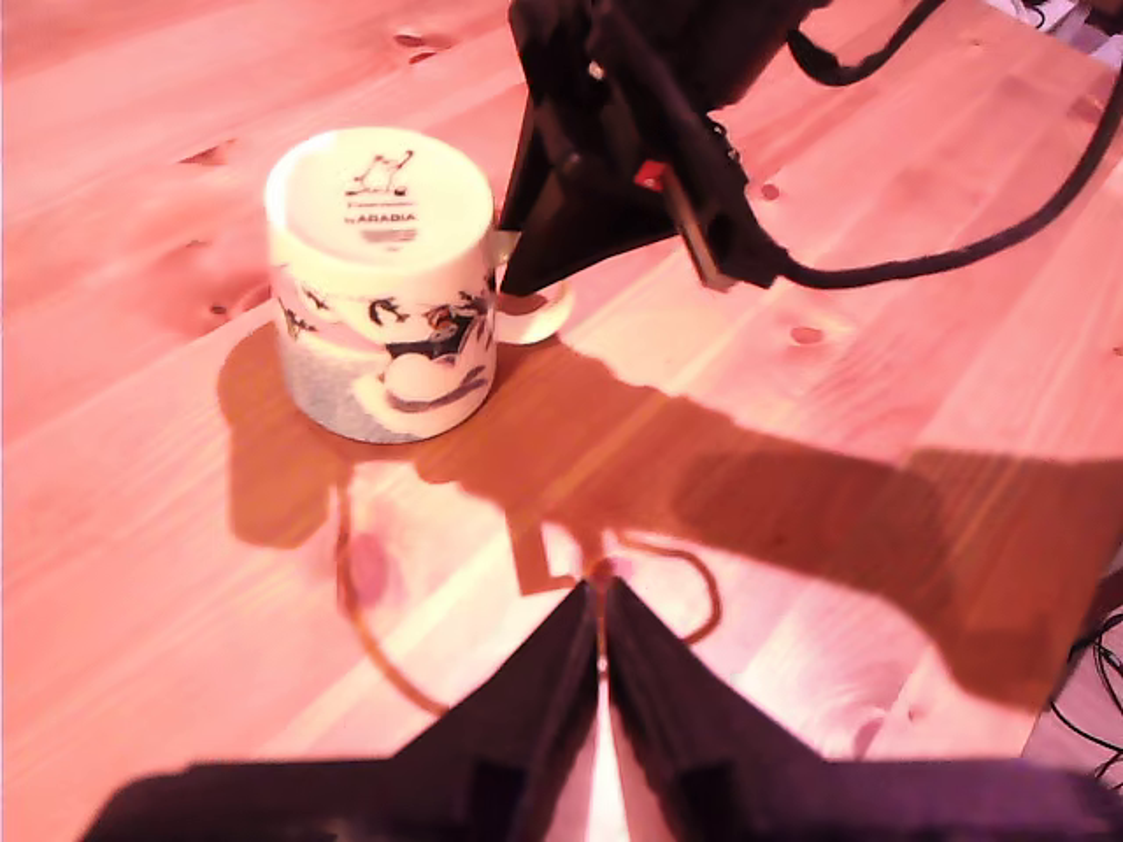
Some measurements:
Side to side, the width of the cup @ (388, 249) is about nine centimetres.
In terms of distance to the camera, between the handle @ (523, 328) and the cup @ (388, 249) the larger belongs to the handle.
The distance separating the handle @ (523, 328) and the cup @ (388, 249) is roughly eight centimetres.
